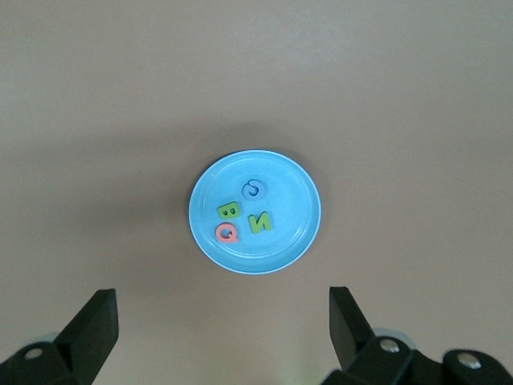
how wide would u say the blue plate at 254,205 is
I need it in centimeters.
19.7 cm or so.

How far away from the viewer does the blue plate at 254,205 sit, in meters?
It's about 0.557 m away.

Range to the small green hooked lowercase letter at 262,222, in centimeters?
Maybe 55.6 cm.

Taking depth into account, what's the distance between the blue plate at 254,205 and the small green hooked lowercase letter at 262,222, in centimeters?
roughly 2.8 cm

